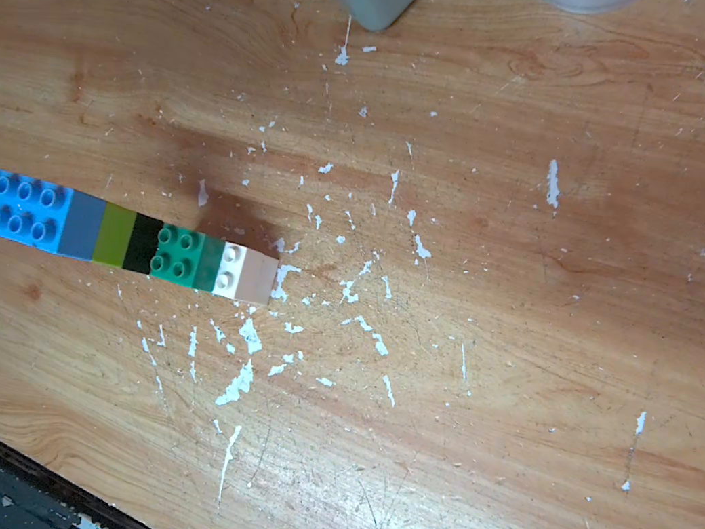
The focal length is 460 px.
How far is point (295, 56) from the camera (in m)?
0.34
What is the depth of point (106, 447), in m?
0.35
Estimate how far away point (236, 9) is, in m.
0.36
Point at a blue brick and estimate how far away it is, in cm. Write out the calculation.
Location: (30, 211)
Edge pixels: (25, 244), (43, 180)
Apparent size = √((43 - 25)² + (244 - 180)²) = 66 px
Real size ≈ 3.1 cm
Depth = focal length · real size / apparent size = 460 · 3.1 / 66 = 21.6 cm
